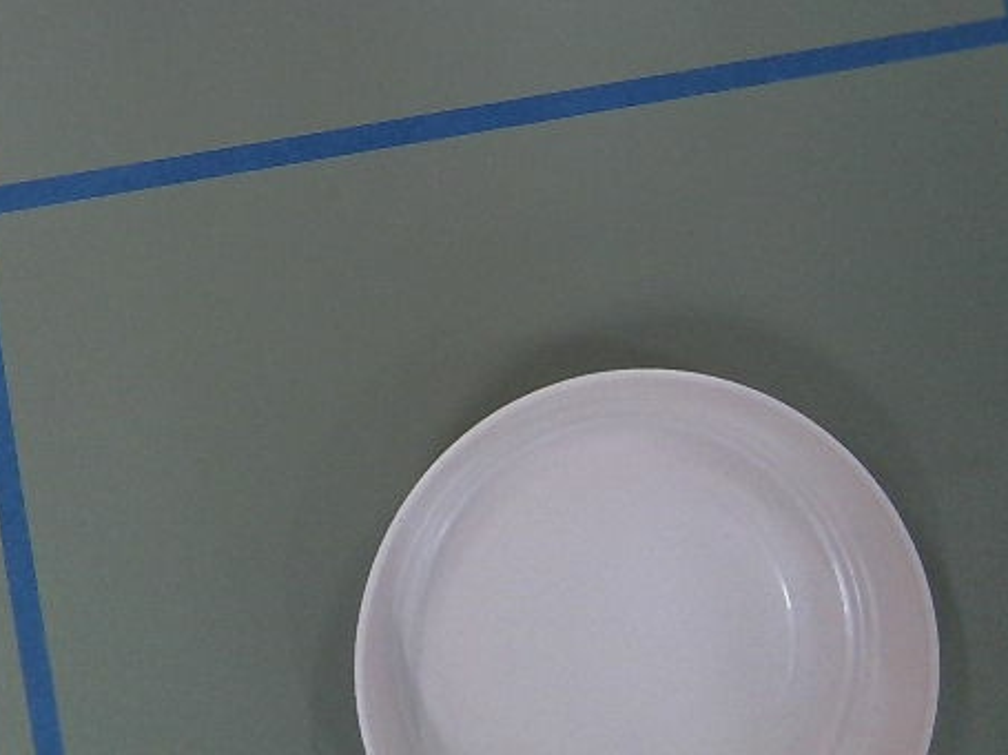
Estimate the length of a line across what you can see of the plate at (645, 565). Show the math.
Real span ≈ 19.2 cm
Edge pixels: (375, 562), (918, 562)
Apparent span = 918 - 375 = 543 px
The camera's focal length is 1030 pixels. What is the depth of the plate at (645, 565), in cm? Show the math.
Distance from the camera = focal length · real span / apparent span = 1030 · 19.2 / 543 = 36.4 cm
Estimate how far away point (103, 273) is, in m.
0.387
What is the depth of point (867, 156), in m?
0.394
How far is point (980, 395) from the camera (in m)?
0.390
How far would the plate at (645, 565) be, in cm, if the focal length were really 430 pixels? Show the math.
Distance from the camera = focal length · real span / apparent span = 430 · 19.2 / 543 = 15.2 cm
